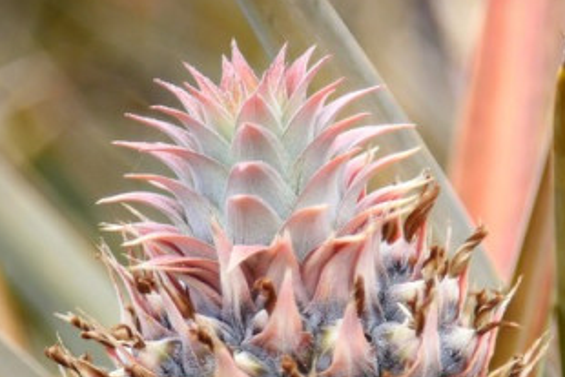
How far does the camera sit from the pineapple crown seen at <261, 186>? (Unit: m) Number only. 0.352
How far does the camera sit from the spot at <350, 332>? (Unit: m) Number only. 0.343
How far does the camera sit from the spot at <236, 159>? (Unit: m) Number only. 0.356
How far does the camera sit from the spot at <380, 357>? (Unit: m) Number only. 0.351
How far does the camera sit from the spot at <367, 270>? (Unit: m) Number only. 0.354
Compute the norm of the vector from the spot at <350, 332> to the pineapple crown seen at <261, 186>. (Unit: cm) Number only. 3.9
